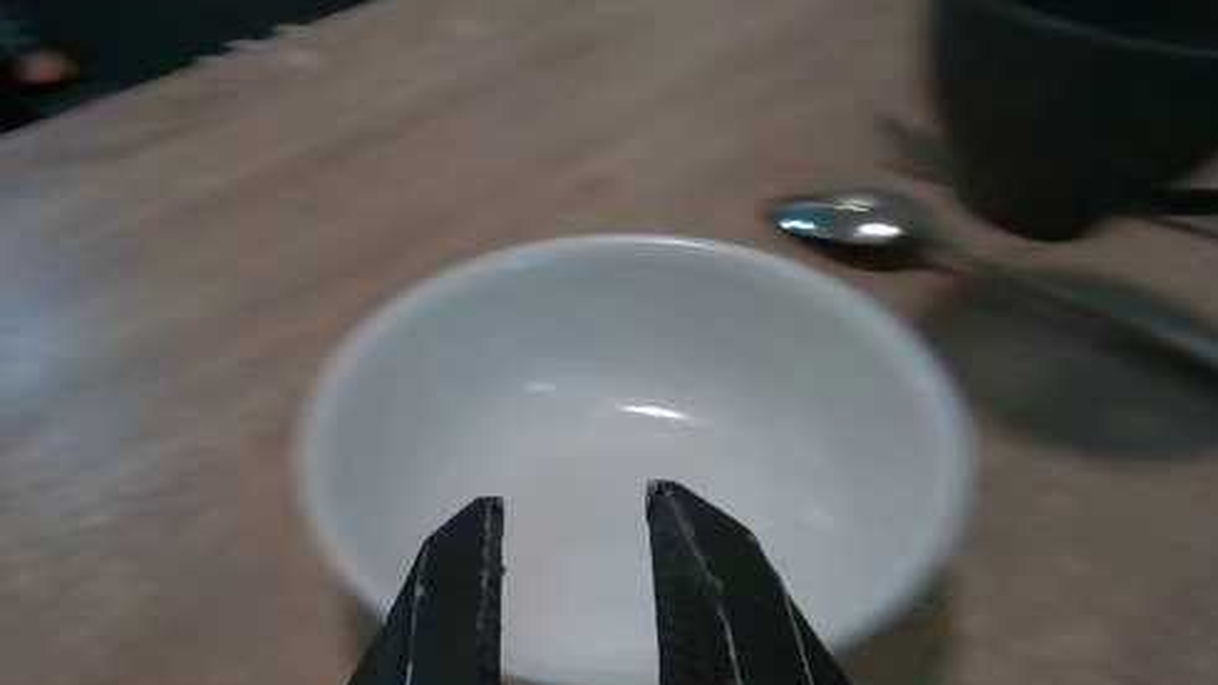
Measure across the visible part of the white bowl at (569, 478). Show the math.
Actual span ≈ 15.1 cm
Opposite edges: (326, 550), (938, 370)
Span in the image = √((938 − 326)² + (550 − 370)²) = 638 px
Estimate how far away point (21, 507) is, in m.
0.306
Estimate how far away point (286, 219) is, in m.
0.428
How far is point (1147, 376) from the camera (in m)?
0.306
